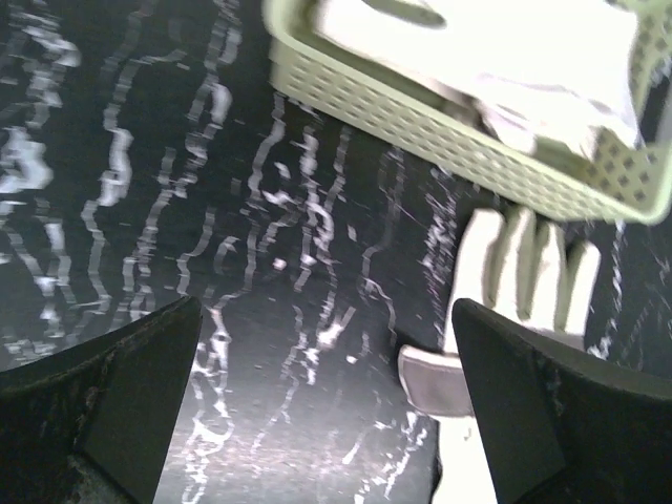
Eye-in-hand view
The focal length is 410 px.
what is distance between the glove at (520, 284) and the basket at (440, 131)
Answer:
Close to 0.154 metres.
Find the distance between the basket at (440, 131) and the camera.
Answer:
0.265 metres from the camera.
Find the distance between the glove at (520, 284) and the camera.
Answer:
The glove at (520, 284) sits about 0.340 metres away.
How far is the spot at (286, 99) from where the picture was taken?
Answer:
It's about 0.302 metres away.
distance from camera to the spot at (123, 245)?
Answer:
0.273 metres or so.
